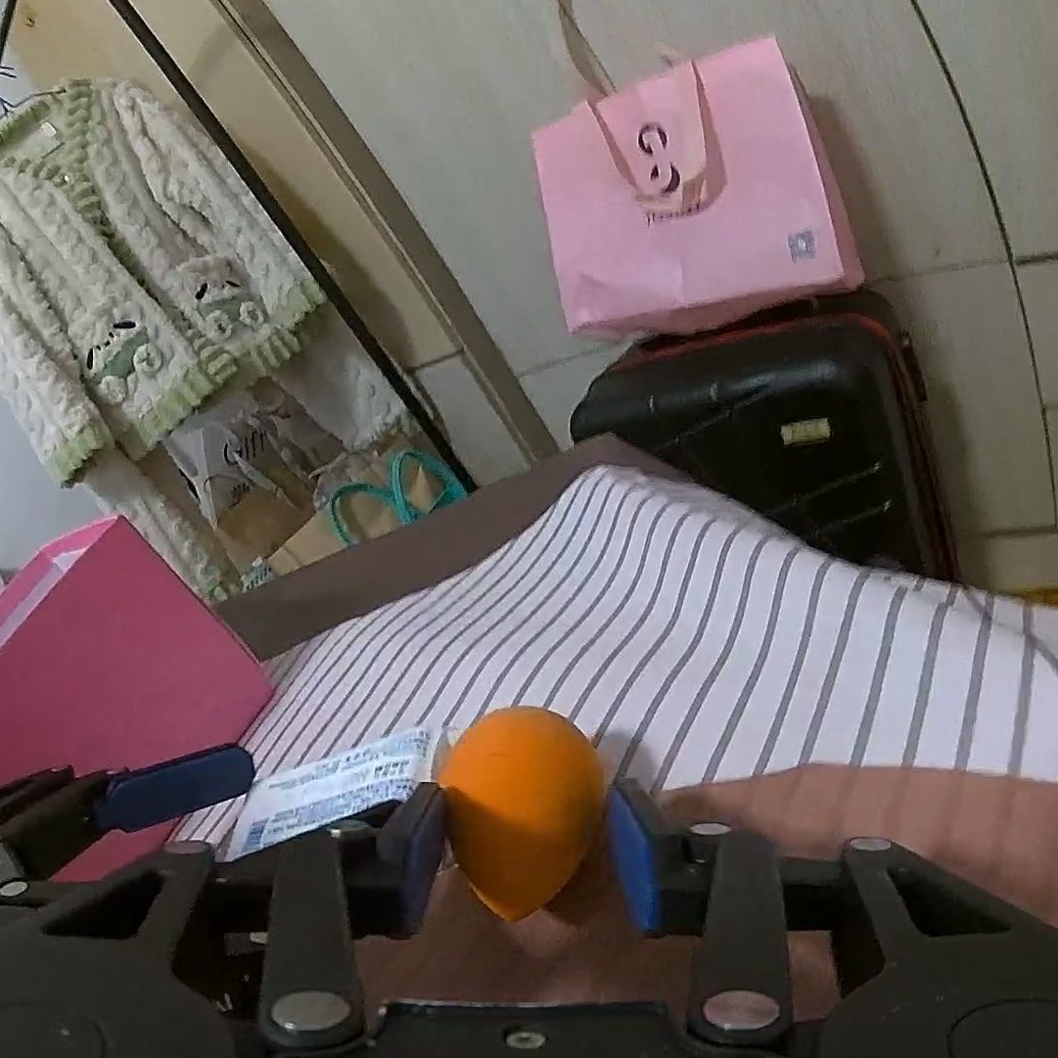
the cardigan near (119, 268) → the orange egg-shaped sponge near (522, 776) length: 112.8 cm
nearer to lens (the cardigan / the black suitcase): the black suitcase
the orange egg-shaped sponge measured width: 3.5 cm
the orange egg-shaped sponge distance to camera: 13.8 cm
